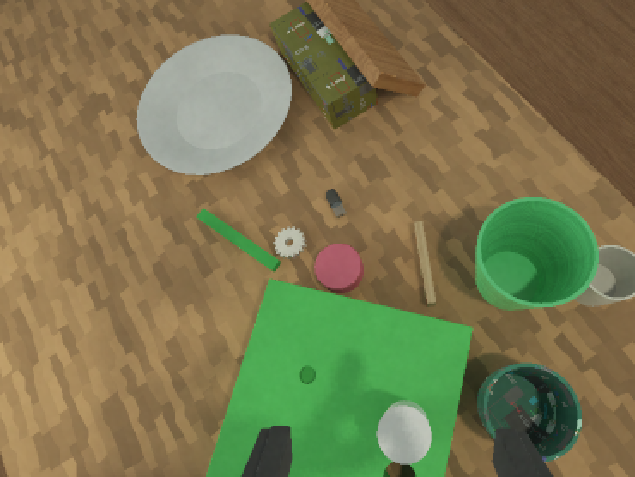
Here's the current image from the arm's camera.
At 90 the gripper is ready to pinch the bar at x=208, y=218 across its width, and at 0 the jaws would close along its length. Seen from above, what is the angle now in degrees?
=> about 35°
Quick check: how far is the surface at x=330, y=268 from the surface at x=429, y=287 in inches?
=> about 4 inches
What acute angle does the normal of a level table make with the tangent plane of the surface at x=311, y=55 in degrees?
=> about 90°
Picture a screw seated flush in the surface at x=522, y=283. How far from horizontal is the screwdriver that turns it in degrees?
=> about 90°
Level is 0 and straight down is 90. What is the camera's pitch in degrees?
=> about 67°
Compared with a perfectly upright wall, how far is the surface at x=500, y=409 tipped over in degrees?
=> about 90°
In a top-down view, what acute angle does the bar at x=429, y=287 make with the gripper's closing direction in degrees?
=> about 83°
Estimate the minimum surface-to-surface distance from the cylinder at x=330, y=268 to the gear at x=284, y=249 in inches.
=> about 1 inch
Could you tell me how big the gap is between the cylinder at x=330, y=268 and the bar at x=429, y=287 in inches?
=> about 2 inches
